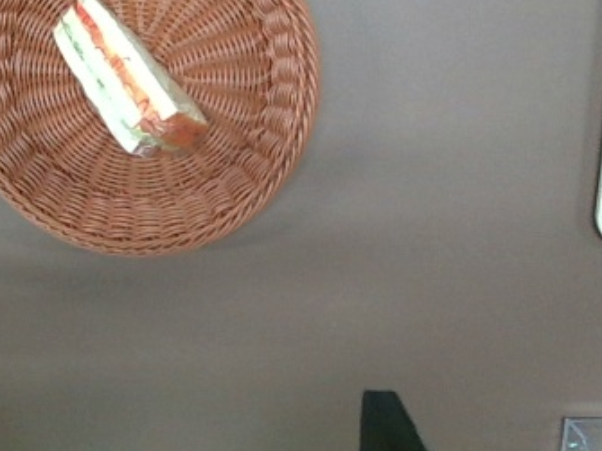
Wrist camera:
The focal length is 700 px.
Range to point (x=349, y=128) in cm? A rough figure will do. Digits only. 62
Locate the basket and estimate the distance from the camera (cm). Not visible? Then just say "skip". (x=4, y=159), 55cm
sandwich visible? Yes.
